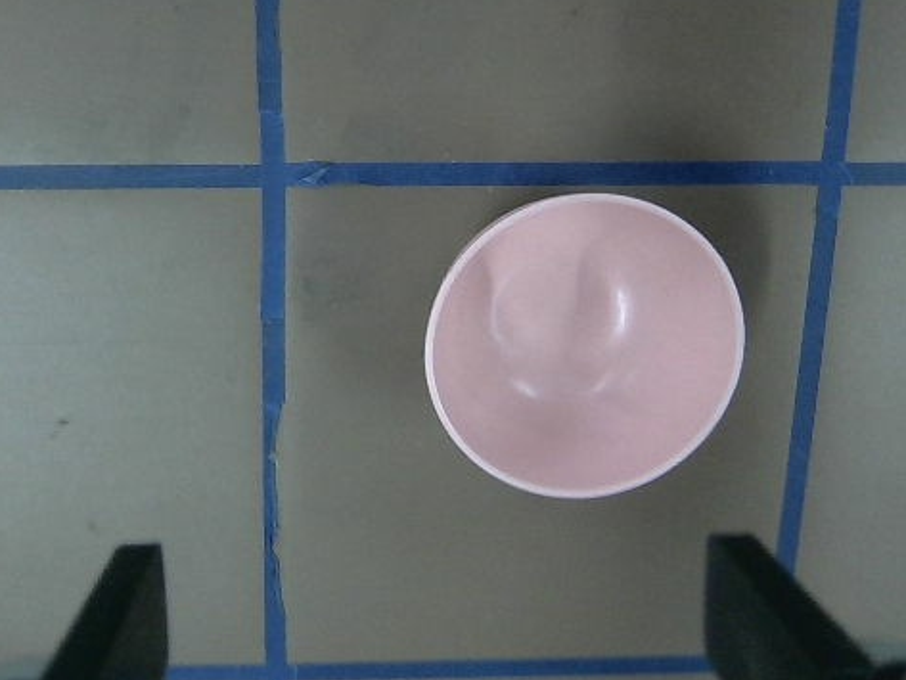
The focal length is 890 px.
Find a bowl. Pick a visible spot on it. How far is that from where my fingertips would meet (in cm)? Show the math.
Where the fingertips would meet: pixel (430, 559), depth ~ 16.0 cm
Bowl: pixel (583, 345), depth ~ 38.5 cm
Forward = object depth - fingertip depth = 38.5 - 16.0 = 22.5 cm
Right of the fingertips ~ 8.3 cm
Down from the fingertips ~ -1.2 cm
Straight-line distance = sqrt(forward**2 + right**2 + down**2) = sqrt(22.5**2 + 8.3**2 + (-1.2)**2) = 24.0 cm
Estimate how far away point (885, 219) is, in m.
0.378
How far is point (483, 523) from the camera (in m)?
0.403
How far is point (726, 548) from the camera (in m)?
0.138
